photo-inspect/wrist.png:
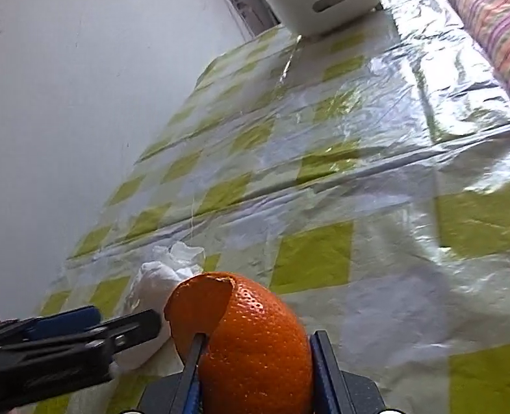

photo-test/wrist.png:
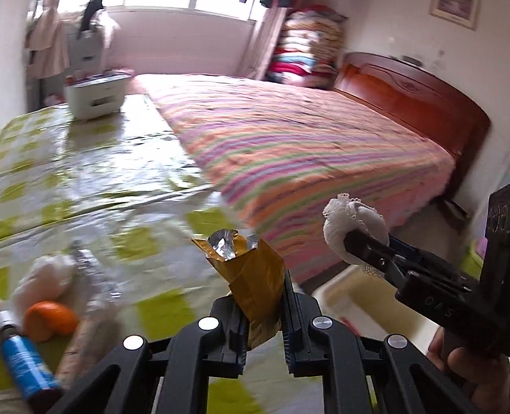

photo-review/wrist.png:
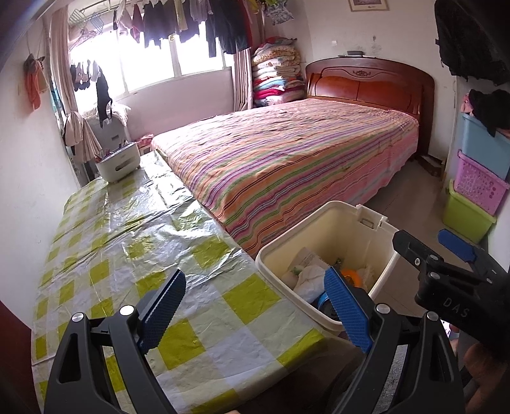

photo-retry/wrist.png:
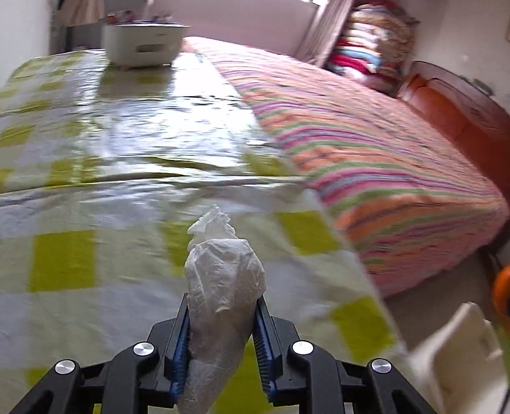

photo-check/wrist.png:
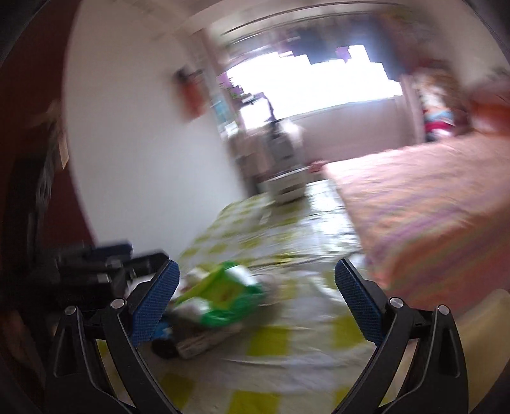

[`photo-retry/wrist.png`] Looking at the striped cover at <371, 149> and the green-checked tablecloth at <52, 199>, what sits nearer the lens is the green-checked tablecloth.
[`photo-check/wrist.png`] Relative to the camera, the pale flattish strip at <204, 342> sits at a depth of 218 mm.
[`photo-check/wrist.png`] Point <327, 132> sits 2456 mm from the camera.
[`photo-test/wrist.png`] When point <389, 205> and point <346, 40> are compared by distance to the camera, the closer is point <389, 205>.
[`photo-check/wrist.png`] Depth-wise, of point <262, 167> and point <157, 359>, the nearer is point <157, 359>.
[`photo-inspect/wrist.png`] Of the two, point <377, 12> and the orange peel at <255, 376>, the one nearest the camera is the orange peel at <255, 376>.
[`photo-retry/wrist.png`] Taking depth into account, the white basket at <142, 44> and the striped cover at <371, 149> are 560 mm apart.
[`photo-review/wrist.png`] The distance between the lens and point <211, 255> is 301 mm.
